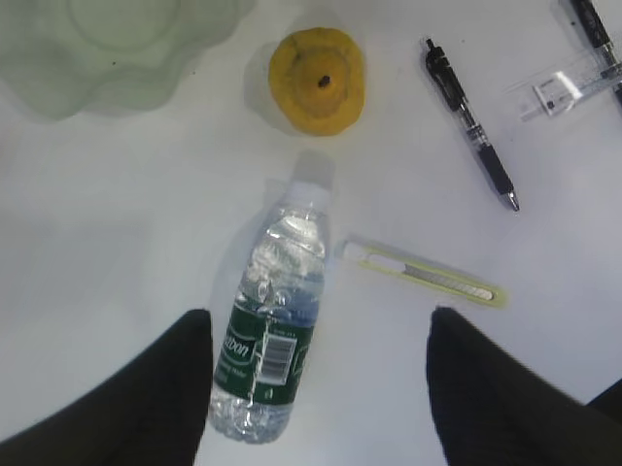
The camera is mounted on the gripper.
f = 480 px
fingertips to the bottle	20.6 centimeters.
